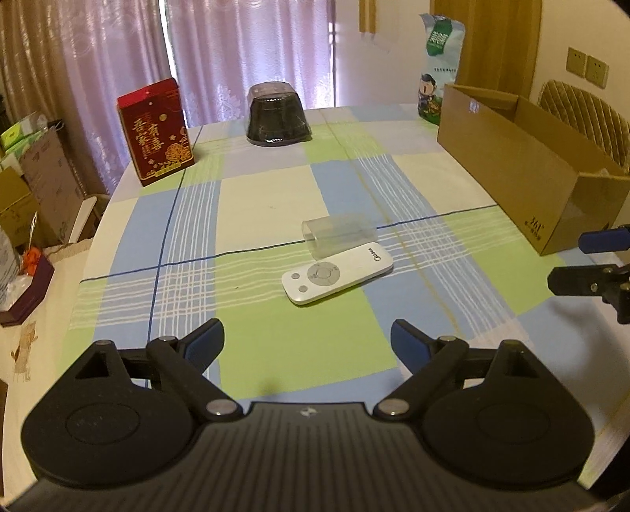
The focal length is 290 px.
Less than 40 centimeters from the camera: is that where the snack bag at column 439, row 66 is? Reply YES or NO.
NO.

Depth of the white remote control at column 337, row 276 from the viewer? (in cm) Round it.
~28 centimeters.

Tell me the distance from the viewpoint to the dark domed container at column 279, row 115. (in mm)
~498 millimeters.

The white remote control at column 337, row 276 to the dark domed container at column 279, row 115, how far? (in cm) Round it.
~36 centimeters.

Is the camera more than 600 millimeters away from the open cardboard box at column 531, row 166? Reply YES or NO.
NO.

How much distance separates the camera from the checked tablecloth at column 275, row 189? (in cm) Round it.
~42 centimeters.

